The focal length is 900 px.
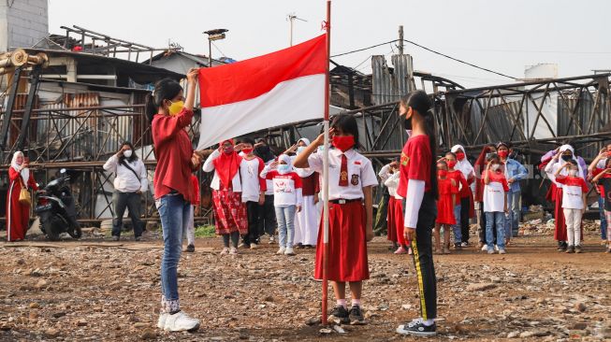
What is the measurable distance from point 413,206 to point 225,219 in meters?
7.63

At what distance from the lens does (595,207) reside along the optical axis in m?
22.9

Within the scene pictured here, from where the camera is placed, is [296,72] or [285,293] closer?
[296,72]

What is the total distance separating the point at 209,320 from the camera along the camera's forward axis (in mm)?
7848

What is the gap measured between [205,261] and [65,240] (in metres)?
6.76

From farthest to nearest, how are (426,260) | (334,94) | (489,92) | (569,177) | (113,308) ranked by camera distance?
1. (334,94)
2. (489,92)
3. (569,177)
4. (113,308)
5. (426,260)

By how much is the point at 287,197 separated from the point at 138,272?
3.66 m

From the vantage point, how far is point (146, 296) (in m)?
9.50

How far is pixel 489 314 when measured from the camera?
8039 millimetres

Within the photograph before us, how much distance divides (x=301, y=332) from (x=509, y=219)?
36.4 feet

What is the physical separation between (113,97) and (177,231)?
992 inches

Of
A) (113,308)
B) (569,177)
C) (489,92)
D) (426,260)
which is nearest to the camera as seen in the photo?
(426,260)

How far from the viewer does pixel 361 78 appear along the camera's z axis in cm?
3222

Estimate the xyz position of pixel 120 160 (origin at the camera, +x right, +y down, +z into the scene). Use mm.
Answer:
(-3726, -216, 18094)

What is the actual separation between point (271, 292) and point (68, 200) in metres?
10.5

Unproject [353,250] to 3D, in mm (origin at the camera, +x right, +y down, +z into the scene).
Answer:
(396, 665, 7473)

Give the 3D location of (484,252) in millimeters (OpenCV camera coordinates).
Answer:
(3031, 1389, 15258)

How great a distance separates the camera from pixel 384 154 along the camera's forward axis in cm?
2256

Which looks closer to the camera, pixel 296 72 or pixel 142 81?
pixel 296 72

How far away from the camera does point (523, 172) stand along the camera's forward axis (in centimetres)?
1781

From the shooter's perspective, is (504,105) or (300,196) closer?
(300,196)

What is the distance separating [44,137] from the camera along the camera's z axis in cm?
2867

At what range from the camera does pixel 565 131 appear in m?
26.4
